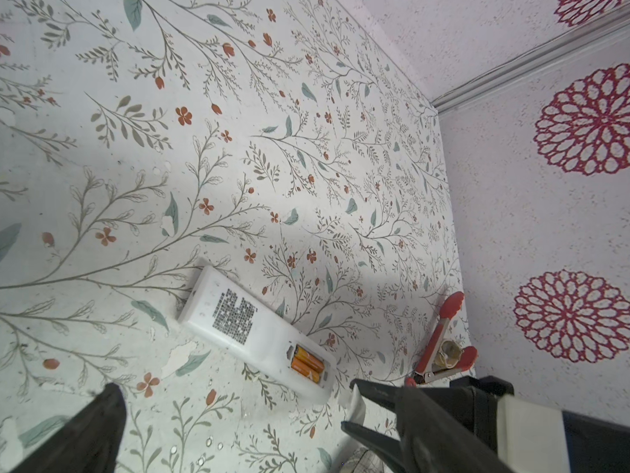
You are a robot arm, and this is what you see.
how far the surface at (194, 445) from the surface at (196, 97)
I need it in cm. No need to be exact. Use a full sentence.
The direct distance between the surface at (194, 445) and the surface at (196, 97) works out to 28cm.
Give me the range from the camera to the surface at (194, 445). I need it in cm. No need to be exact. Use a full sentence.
Relative to the camera, the surface at (194, 445) sits at a depth of 21cm.
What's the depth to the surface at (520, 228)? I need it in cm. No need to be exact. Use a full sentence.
The surface at (520, 228) is at a depth of 75cm.
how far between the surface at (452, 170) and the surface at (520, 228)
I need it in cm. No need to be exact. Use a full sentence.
A straight line from the surface at (452, 170) to the surface at (520, 228) would be 21cm long.
